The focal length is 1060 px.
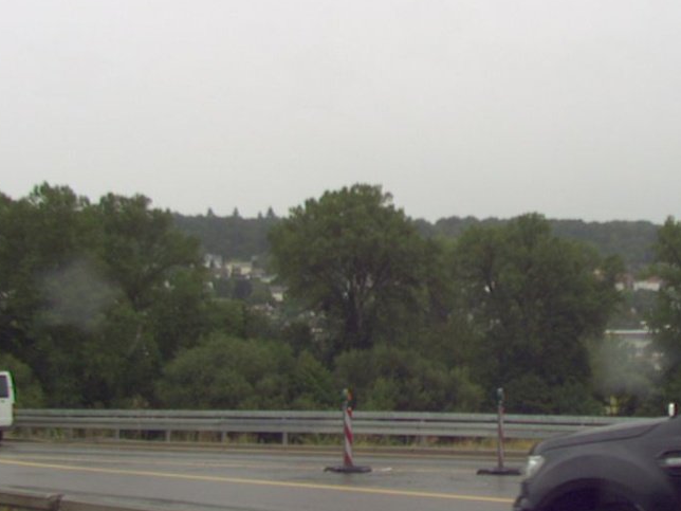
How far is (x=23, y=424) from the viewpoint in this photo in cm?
3004

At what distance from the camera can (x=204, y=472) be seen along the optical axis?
21372 mm

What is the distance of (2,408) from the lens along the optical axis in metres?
29.6

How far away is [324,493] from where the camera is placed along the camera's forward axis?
15704mm

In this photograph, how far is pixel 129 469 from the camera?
22.4 m

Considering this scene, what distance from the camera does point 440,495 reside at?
1502cm

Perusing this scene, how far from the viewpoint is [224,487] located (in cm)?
1737

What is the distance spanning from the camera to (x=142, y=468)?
73.3ft

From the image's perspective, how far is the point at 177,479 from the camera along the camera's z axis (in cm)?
1863
